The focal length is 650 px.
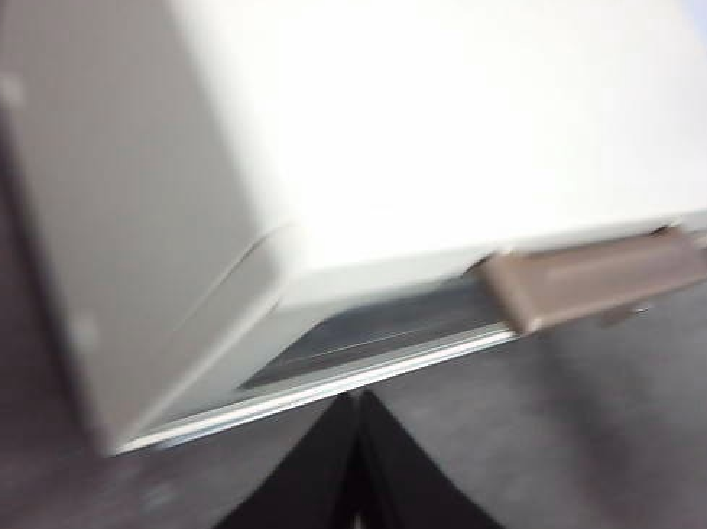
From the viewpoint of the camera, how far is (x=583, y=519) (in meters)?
0.439

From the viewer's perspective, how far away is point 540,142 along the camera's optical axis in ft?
0.707

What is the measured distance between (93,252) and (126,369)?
0.042 metres

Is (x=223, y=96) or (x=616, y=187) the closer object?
(x=223, y=96)

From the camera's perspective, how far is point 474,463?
1.357ft

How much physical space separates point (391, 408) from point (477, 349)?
8.6 centimetres

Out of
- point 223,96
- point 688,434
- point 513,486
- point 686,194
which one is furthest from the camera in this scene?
point 688,434

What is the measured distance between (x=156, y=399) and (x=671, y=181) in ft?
0.683

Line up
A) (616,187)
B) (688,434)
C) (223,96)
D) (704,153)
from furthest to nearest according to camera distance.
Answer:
(688,434)
(704,153)
(616,187)
(223,96)

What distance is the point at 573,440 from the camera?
471 millimetres

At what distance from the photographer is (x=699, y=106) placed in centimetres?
31.3

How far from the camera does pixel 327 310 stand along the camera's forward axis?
0.625 feet

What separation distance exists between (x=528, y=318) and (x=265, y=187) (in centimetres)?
9.4

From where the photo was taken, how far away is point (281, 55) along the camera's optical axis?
0.552 ft

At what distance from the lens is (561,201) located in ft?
0.681

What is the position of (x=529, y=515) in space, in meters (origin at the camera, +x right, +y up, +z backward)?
(0.111, -0.158, -0.417)

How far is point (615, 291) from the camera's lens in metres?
0.230

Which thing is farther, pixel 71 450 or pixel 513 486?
pixel 513 486

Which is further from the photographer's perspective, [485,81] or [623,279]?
[623,279]

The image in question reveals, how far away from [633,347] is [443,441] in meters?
0.249

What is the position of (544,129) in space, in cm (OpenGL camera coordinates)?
(6.5, 4.6, -22.1)

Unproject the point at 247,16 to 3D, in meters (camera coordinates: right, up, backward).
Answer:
(-0.027, 0.064, -0.169)

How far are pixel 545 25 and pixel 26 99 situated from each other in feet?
0.683
